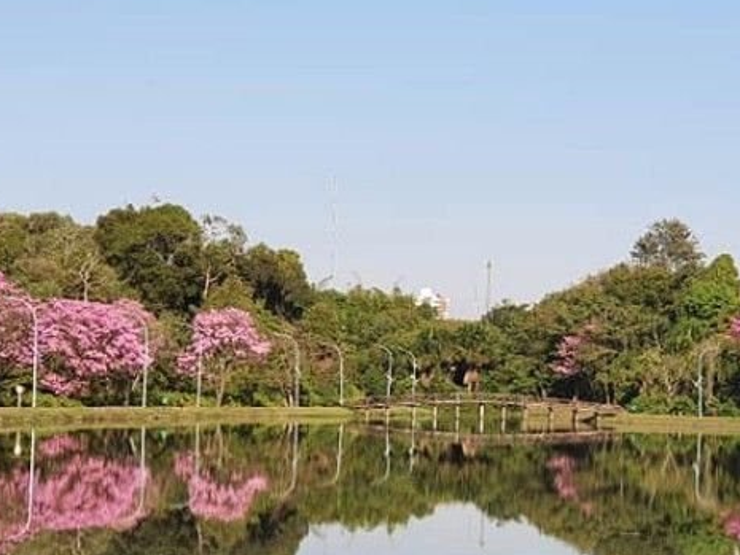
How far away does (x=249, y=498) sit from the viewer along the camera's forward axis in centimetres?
3587

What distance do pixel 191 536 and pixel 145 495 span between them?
8.09 meters

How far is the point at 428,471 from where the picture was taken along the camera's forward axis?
4935 centimetres

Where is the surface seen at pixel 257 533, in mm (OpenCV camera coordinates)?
(-1861, 4207, 28549)

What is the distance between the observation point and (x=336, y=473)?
46692 millimetres

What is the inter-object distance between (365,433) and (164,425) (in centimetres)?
919

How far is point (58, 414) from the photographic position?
71.3m

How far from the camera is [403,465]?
173 ft

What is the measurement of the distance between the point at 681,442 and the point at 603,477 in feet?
87.8

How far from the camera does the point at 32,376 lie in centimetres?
7775

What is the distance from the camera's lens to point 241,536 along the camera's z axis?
27.9 metres

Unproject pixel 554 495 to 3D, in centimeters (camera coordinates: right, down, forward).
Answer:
(423, 501, 3959)

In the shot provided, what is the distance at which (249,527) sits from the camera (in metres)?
29.6

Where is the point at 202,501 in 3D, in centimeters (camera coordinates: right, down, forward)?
(-329, 442, 3434)

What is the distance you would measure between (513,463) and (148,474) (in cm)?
1631

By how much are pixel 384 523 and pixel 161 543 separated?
6.48m

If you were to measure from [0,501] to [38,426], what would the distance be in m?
36.0

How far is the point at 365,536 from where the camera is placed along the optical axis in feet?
95.3
